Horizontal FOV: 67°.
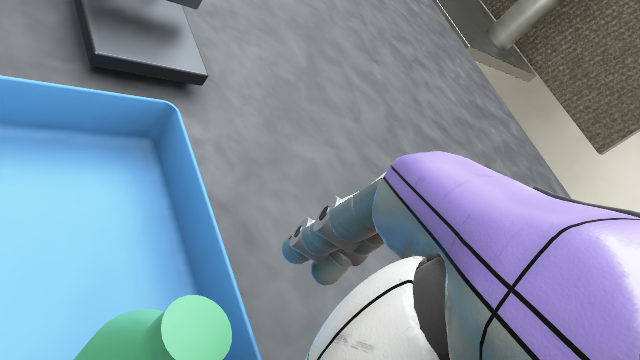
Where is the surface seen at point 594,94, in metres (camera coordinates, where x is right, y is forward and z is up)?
(0.733, 1.287, 0.228)

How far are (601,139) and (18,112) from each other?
4.434ft

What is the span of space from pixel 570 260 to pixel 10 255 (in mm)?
273

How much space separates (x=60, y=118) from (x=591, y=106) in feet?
4.40

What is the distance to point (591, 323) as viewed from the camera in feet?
0.19

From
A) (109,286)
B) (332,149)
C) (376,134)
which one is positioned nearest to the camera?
(109,286)

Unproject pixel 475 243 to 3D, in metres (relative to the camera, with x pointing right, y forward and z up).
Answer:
(0.026, 0.081, -0.011)

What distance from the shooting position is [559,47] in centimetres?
135.5

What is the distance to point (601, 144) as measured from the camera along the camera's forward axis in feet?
4.17

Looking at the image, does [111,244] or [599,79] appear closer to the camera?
[111,244]

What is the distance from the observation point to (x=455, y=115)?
792 mm

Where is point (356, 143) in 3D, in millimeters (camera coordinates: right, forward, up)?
(41, 547, 41)

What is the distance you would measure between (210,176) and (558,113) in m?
1.65

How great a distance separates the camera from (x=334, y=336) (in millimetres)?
94

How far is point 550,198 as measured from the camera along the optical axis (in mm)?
89

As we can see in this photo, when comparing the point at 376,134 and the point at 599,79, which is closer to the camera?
the point at 376,134

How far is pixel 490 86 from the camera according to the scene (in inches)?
40.19

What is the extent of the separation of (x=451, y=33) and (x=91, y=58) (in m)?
0.89

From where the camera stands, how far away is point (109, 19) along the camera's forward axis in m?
0.38

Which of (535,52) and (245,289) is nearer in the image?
(245,289)

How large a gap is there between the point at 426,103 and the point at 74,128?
546mm

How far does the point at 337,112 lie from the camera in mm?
561

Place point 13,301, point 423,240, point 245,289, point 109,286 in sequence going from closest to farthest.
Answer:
point 423,240 → point 13,301 → point 109,286 → point 245,289
